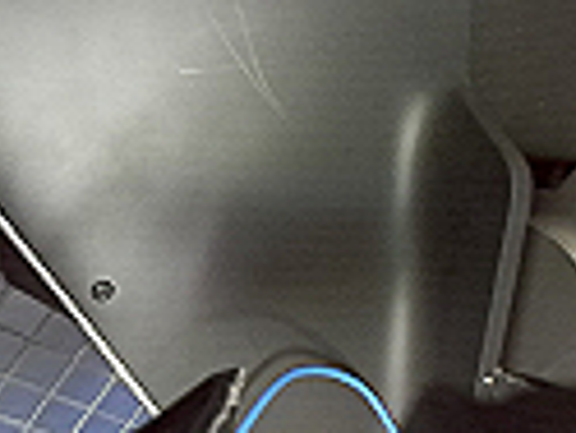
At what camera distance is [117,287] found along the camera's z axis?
0.181 metres

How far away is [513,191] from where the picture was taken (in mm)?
173

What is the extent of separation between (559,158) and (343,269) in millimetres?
173

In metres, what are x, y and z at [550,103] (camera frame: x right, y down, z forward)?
(0.166, -0.072, 0.259)

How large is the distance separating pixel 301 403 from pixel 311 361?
22 millimetres

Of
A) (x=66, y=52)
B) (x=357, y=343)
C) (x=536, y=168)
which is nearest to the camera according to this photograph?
(x=66, y=52)

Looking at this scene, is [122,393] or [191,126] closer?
[191,126]

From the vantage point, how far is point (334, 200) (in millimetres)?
200

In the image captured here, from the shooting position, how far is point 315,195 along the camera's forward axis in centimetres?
19.8

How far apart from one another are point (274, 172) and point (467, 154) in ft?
0.294

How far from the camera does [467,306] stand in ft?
0.629

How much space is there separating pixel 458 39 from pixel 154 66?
0.148 meters

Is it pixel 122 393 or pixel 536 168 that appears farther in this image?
pixel 122 393

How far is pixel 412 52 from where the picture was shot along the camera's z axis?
0.203 metres

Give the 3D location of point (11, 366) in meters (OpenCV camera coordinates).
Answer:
(-0.323, 0.175, 0.484)

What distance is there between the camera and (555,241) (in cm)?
16.8

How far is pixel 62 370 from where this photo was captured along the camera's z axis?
50.0cm

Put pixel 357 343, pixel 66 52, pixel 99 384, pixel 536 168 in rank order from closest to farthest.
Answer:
1. pixel 66 52
2. pixel 357 343
3. pixel 536 168
4. pixel 99 384

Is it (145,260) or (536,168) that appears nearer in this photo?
(145,260)

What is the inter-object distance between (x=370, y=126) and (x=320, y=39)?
47 millimetres

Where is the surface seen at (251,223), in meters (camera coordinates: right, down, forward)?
(-0.017, 0.003, 0.192)

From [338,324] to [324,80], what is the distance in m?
0.119

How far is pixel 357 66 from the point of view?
7.79 inches
